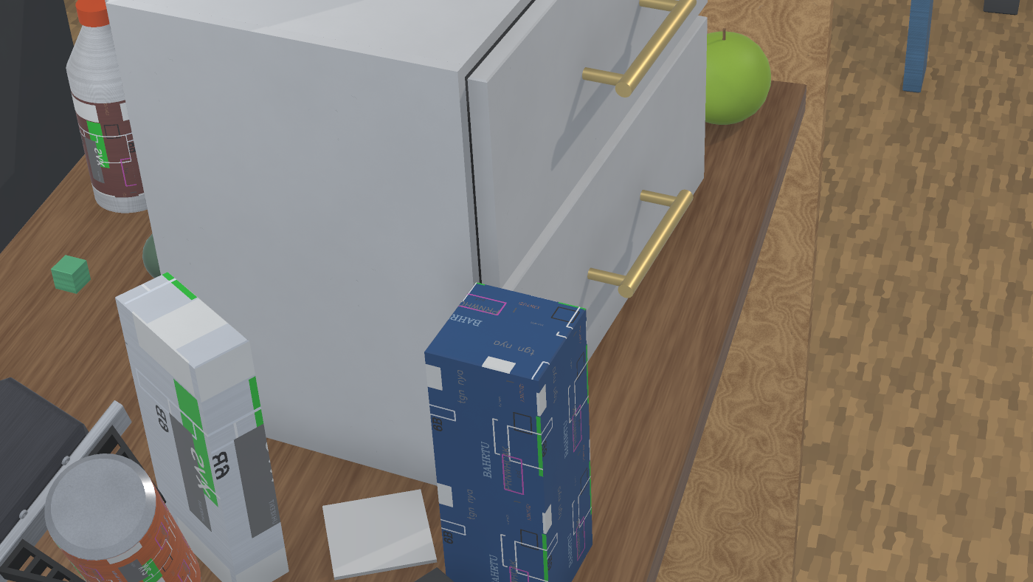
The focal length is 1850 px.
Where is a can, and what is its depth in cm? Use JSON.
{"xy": [116, 524], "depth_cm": 87.1}
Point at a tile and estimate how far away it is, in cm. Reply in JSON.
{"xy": [378, 534], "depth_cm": 118.1}
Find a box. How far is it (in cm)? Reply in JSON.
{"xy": [511, 437], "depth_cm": 103.9}
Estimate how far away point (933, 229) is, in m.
2.900
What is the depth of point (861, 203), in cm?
296.4
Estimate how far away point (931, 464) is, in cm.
248.2
